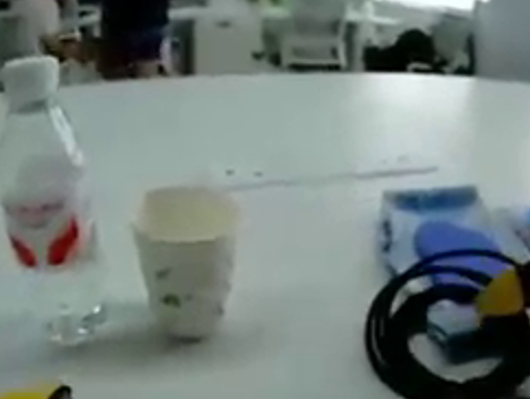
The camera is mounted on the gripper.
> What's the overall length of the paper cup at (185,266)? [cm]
10.0 centimetres.
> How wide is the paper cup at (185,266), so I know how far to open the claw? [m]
0.057 metres.
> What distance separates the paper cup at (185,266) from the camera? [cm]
25.2 centimetres.
